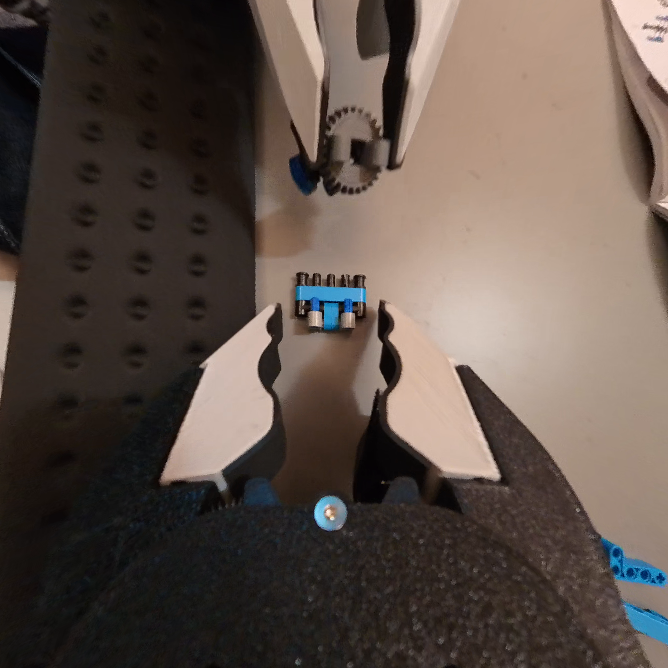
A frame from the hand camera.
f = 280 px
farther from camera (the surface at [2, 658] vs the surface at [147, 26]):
surface at [147, 26]
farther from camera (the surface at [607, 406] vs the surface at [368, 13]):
surface at [607, 406]
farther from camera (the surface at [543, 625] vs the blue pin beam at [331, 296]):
blue pin beam at [331, 296]
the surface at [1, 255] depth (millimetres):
160
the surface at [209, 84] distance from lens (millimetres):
149
